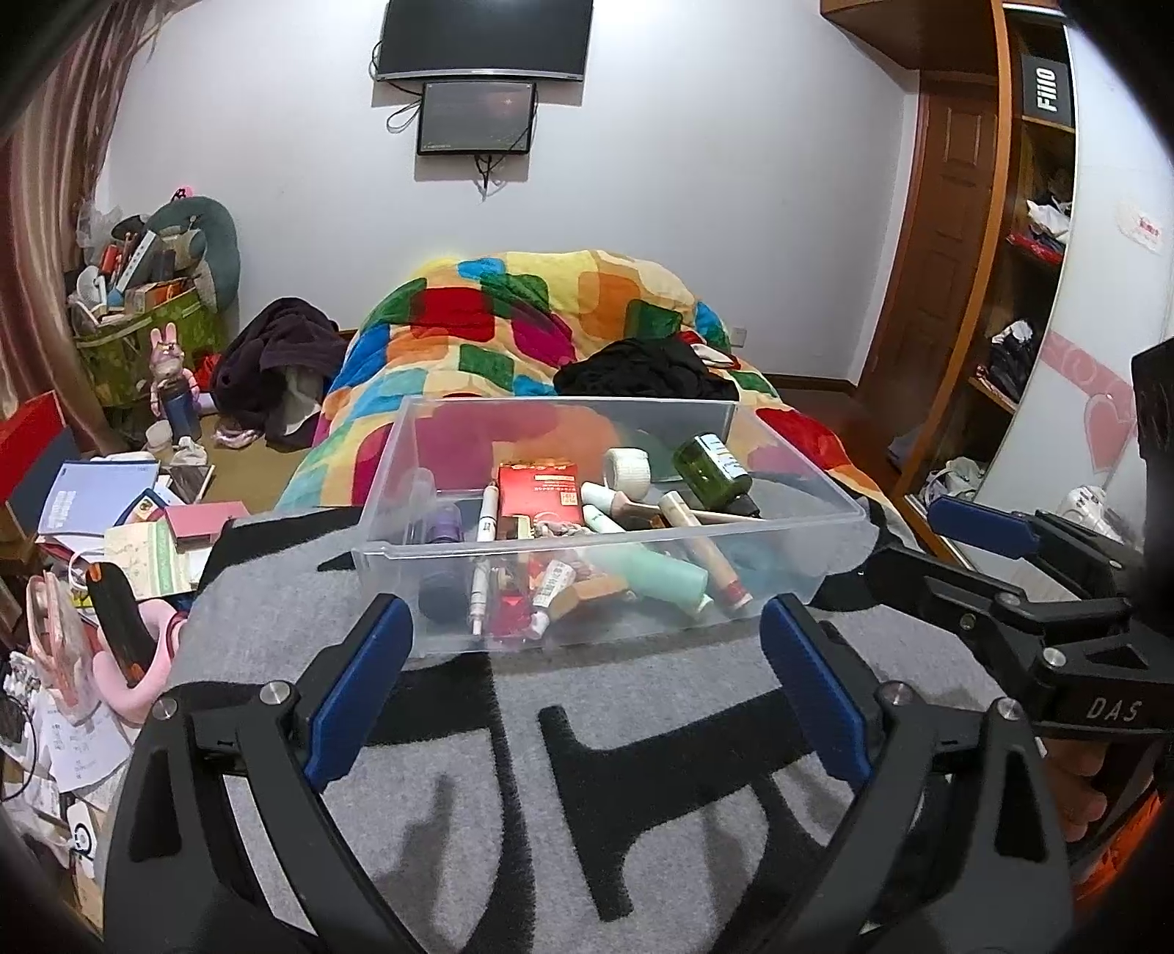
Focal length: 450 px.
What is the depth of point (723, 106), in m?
1.313
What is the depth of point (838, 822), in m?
0.129
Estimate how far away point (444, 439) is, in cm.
30.7
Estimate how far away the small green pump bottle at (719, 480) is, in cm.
33.3
